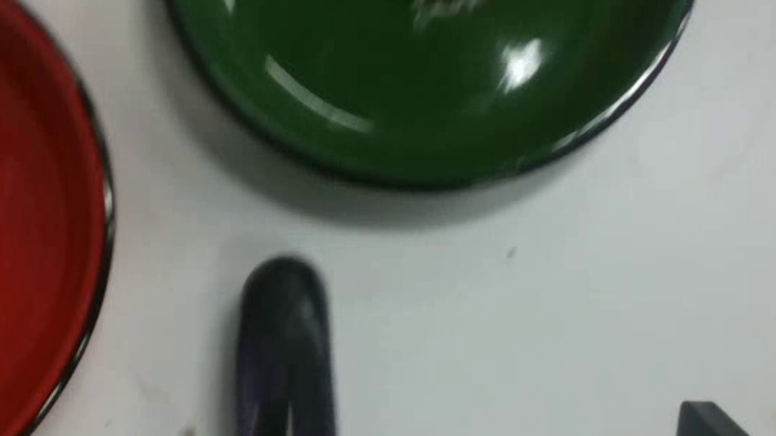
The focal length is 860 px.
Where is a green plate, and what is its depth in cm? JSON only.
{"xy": [306, 82], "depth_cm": 36.7}
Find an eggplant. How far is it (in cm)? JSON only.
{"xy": [286, 370], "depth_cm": 31.4}
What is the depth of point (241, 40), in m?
0.362
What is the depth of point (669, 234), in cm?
36.6
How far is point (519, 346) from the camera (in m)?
0.360
